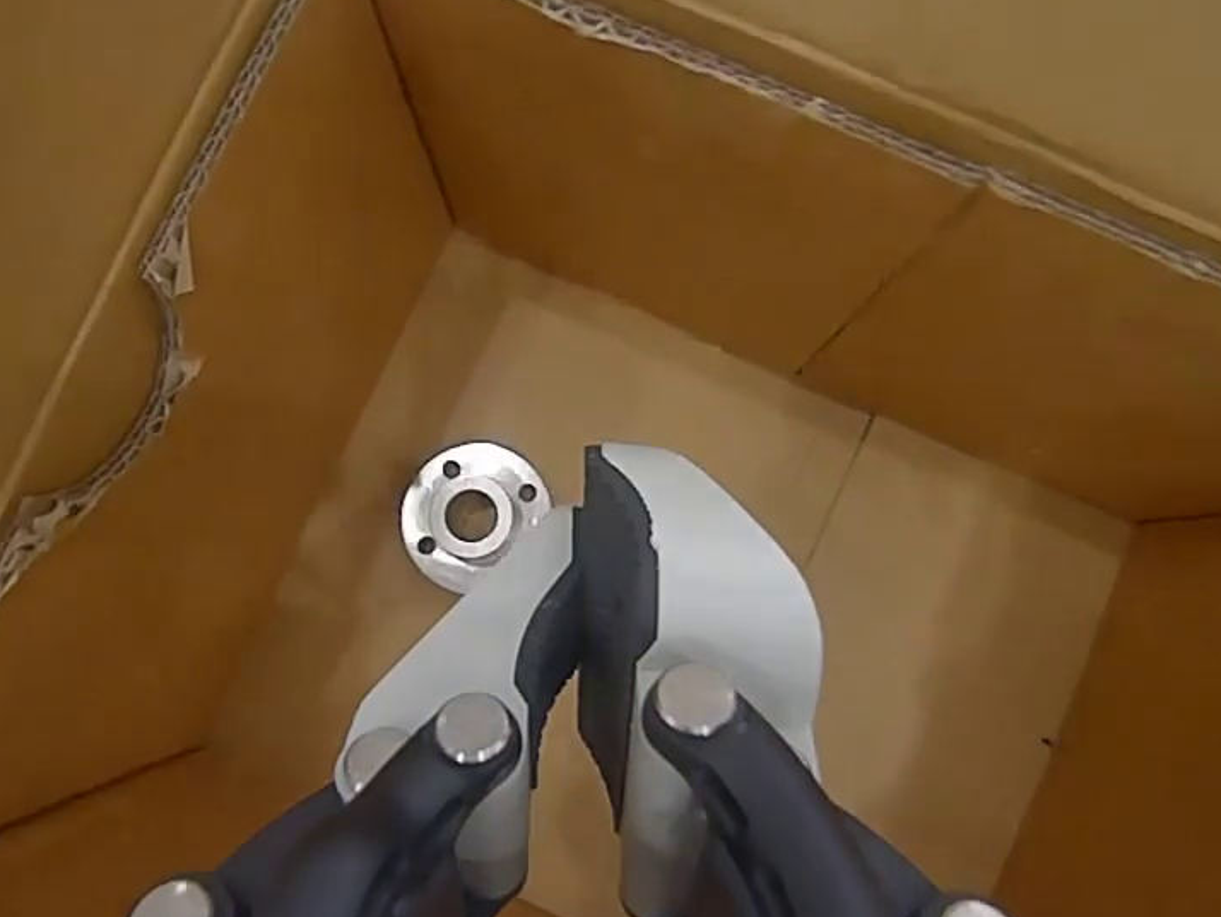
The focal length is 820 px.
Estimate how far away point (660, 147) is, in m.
0.200
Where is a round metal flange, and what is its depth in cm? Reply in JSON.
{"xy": [476, 495], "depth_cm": 30.3}
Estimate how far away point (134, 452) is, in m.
0.183
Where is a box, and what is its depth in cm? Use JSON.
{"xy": [1122, 137], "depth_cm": 14.4}
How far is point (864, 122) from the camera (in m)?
0.162
